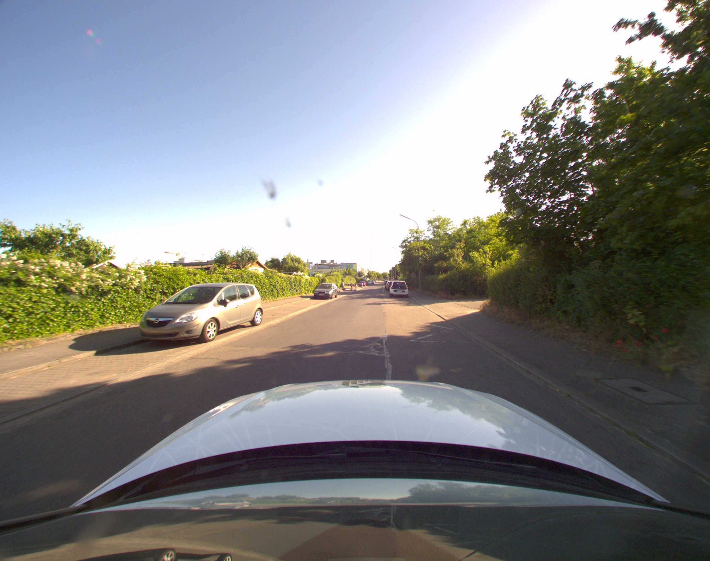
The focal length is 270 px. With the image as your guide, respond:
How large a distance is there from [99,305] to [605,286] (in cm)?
1326

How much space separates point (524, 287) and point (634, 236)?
3.78m

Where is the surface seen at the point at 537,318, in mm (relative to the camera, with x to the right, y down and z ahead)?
(5156, 1147, 7739)

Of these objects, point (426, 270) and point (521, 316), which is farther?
point (426, 270)

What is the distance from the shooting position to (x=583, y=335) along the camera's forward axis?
19.4 ft

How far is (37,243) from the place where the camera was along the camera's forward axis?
13.0 m

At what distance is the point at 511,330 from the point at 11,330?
12646mm

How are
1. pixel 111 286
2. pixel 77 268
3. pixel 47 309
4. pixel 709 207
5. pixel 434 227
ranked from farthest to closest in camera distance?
1. pixel 434 227
2. pixel 111 286
3. pixel 77 268
4. pixel 47 309
5. pixel 709 207

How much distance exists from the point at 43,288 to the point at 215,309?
13.8 ft

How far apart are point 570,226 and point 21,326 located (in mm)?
13703

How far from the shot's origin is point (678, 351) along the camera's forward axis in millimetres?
4236

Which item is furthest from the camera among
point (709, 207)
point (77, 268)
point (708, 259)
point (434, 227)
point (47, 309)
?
point (434, 227)

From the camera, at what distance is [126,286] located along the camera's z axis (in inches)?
359

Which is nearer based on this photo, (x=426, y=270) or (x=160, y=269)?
(x=160, y=269)

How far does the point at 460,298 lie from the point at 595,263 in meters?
13.8

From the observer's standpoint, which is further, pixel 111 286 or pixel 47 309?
pixel 111 286

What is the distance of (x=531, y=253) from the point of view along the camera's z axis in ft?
26.7

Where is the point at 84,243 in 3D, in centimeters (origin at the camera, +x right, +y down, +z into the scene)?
(-1487, -190, 1433)

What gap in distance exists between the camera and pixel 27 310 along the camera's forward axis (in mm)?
6579

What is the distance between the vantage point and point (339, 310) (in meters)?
13.7

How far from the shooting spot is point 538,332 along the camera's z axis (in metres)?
6.98

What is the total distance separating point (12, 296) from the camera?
6278 millimetres

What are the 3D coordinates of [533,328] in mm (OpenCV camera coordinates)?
(4881, 1372, 7484)
